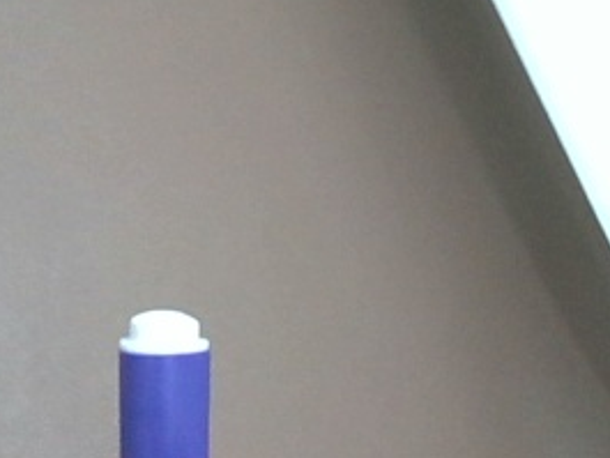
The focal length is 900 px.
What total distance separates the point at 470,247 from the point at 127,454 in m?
0.33

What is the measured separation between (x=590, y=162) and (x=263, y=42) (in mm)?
204

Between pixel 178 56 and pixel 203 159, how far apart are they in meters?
0.06

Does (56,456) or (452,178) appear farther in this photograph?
(452,178)

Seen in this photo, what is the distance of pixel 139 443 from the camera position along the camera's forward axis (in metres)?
0.15

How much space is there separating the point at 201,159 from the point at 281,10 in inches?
4.03

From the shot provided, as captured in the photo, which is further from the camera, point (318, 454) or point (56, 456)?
point (318, 454)

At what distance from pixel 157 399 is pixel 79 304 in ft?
0.74

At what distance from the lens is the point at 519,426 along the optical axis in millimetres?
428

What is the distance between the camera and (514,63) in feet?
1.70

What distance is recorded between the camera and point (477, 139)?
1.597 feet

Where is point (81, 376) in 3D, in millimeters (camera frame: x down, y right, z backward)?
(59, -90, -349)

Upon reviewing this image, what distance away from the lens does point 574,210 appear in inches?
19.53

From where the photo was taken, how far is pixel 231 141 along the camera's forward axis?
0.42 meters

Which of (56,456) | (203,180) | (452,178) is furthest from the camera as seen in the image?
(452,178)

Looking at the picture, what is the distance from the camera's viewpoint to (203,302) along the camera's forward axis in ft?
1.26

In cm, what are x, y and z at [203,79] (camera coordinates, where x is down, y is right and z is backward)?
(-7.1, -4.9, -42.9)

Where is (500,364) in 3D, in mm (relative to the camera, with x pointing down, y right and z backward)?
(66, 93, -437)

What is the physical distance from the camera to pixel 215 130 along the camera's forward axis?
0.42 meters

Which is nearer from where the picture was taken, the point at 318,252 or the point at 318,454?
the point at 318,454

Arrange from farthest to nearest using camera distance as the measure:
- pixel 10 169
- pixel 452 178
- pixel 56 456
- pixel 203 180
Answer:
pixel 452 178 → pixel 203 180 → pixel 10 169 → pixel 56 456

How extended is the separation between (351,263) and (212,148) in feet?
0.28

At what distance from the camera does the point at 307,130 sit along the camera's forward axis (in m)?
0.44
